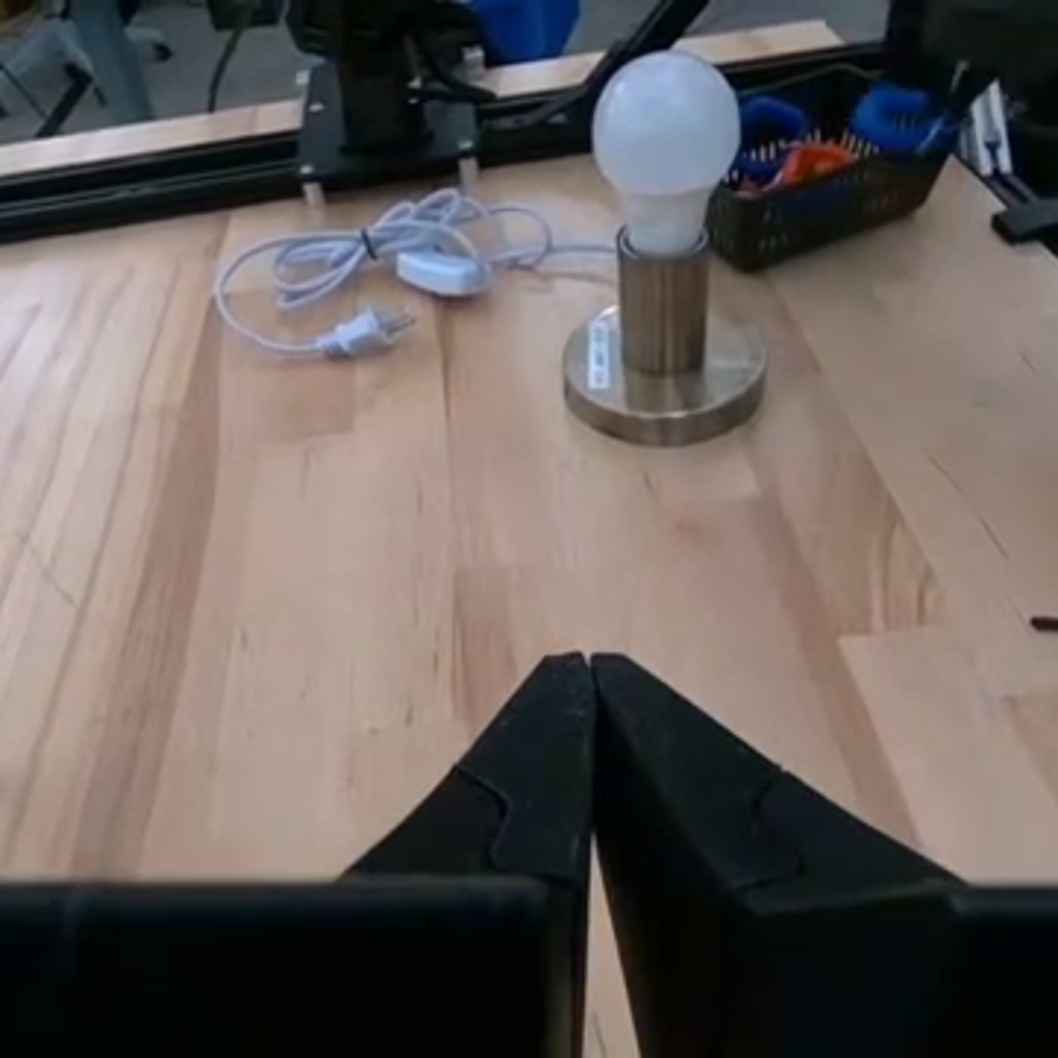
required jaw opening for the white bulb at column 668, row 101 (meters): 0.055
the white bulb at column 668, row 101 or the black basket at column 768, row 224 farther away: black basket
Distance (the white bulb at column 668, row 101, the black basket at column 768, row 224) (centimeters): 16.2
